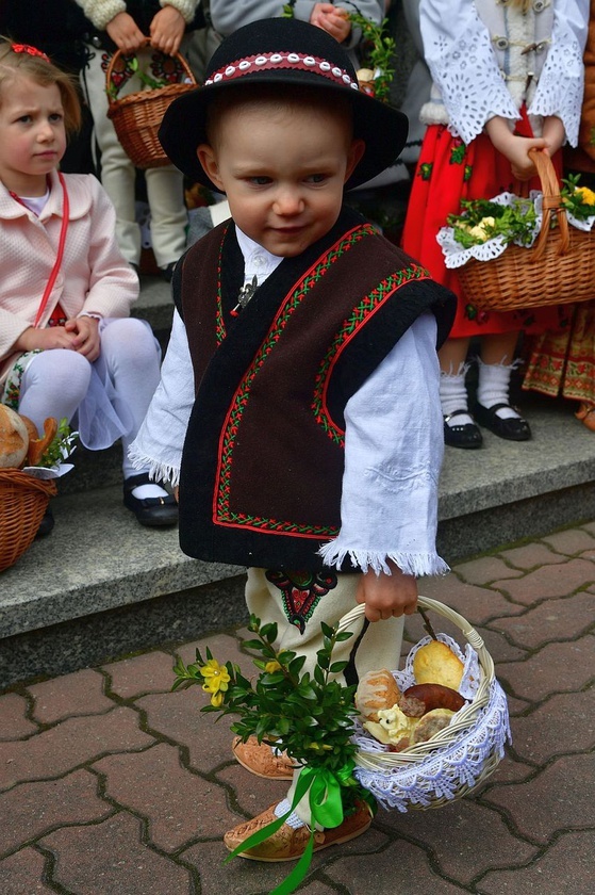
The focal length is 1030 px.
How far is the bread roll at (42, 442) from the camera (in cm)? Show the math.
Edges: (53, 418), (27, 465)
Actual span ≈ 15.8 cm
Span in pixels = √((53 − 27)² + (465 − 418)²) = 54 px
Distance from the camera = focal length × actual span ÷ span in pixels = 1030 × 15.8 ÷ 54 = 301.4 cm
